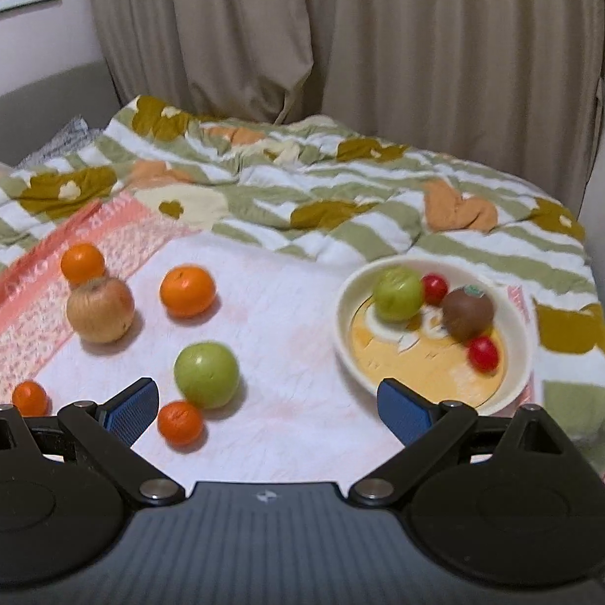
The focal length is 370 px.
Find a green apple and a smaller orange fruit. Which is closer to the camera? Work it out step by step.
Green apple: at (206, 369), depth: about 27.7 cm
Smaller orange fruit: at (187, 291), depth: about 36.0 cm
Comparison: 27.7 < 36.0
Closer: green apple
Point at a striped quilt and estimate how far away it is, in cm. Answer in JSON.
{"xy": [310, 189], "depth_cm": 96.1}
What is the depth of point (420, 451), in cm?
6.7
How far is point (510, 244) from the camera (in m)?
0.73
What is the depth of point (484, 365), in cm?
28.5
